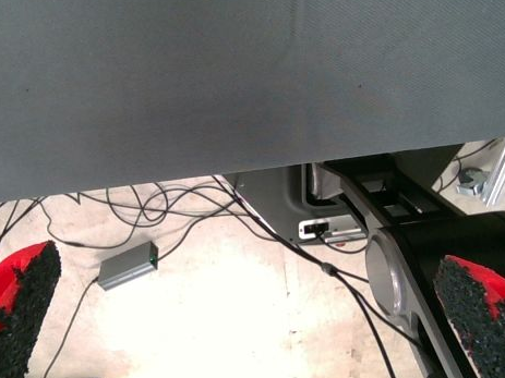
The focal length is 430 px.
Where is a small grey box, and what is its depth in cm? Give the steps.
Position in the image: (133, 263)
Edges: (98, 278), (157, 253)
Size in the image = √((157 − 98)² + (278 − 253)²) = 64 px
Physical size ≈ 21.9 cm
Depth = focal length × physical size ÷ size in the image = 430 × 21.9 ÷ 64 = 147.1 cm
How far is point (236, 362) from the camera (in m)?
1.847
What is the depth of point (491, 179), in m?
1.283
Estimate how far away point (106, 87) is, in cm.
19.7
